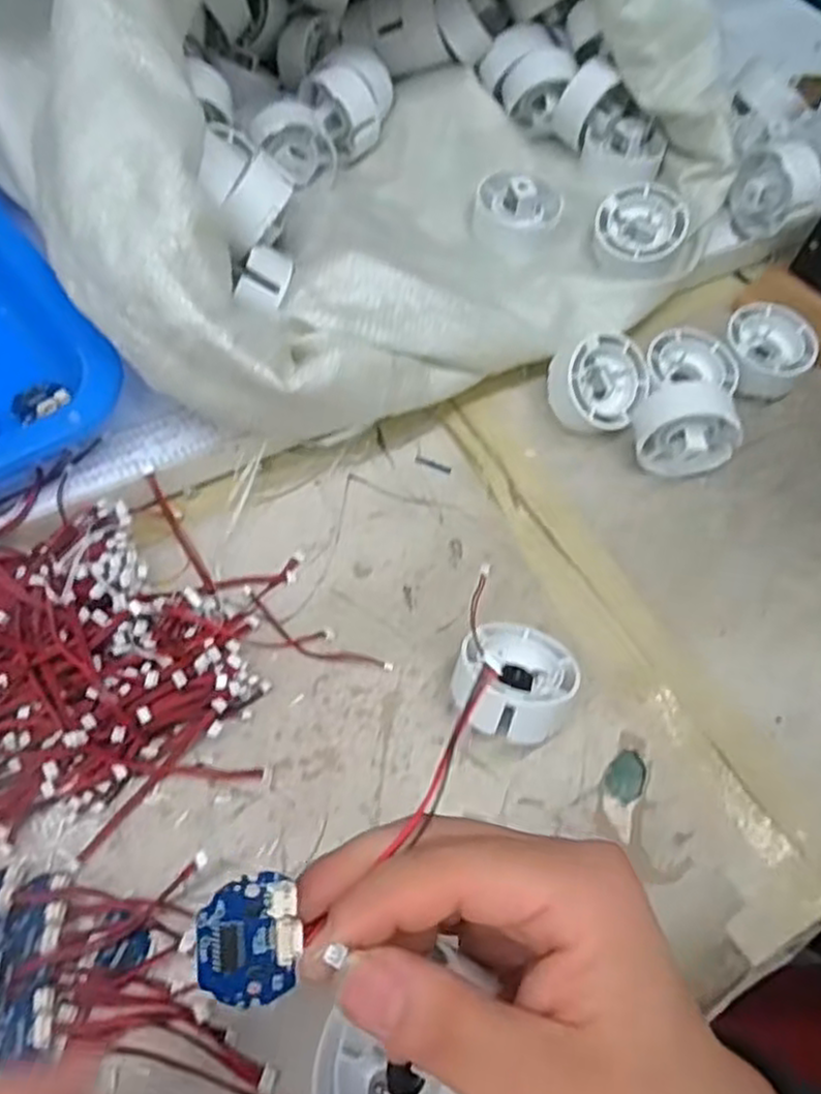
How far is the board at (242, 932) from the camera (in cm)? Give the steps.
Edge pixels: (246, 875), (246, 1009)
Actual size ≈ 3.0 cm
Size in the image = 1009 - 875 = 134 px
Focal length ≈ 750 px
Depth = focal length × actual size / size in the image = 750 × 3.0 / 134 = 16.8 cm
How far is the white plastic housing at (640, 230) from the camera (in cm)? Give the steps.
Edge pixels: (592, 230), (689, 230)
Actual size ≈ 5.9 cm
Size in the image = 689 - 592 = 97 px
Depth = focal length × actual size / size in the image = 750 × 5.9 / 97 = 45.6 cm
